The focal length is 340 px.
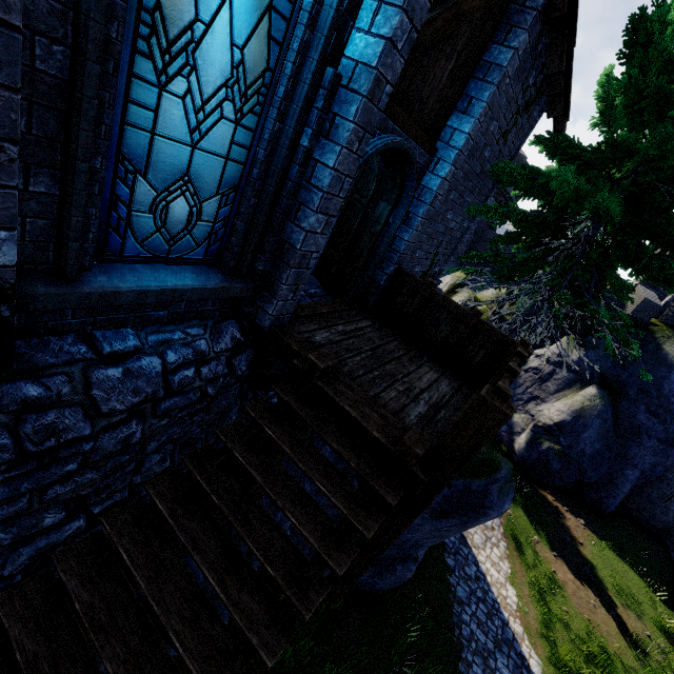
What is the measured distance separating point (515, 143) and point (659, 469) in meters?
22.1

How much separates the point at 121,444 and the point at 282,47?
408cm

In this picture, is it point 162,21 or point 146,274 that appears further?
point 146,274

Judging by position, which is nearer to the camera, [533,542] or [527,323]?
[527,323]

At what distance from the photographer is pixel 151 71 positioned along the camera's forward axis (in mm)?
2398

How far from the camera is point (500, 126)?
754 centimetres

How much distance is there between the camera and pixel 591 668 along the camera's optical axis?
460 inches

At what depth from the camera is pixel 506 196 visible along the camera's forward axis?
3550cm

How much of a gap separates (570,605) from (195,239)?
18.9 metres

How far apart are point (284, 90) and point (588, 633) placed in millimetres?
19432

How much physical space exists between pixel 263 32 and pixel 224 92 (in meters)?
0.57

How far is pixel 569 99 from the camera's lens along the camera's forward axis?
8.27m

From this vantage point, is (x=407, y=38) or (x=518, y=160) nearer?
(x=407, y=38)

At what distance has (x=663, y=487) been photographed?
20250 millimetres

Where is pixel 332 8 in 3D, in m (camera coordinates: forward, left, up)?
(2.93, 0.04, 2.86)

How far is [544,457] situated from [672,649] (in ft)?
27.9

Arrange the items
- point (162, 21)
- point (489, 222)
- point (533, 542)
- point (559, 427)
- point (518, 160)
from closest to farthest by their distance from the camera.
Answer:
point (162, 21) → point (533, 542) → point (559, 427) → point (518, 160) → point (489, 222)

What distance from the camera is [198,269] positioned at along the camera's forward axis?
371 cm

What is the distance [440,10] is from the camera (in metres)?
3.93

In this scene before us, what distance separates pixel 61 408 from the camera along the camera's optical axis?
2830 mm

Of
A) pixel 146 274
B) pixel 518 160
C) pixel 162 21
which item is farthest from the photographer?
pixel 518 160

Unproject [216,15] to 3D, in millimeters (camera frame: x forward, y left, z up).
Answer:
(2484, 889, 2372)

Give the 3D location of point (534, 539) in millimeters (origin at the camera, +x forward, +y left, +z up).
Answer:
(15453, -9055, -9296)
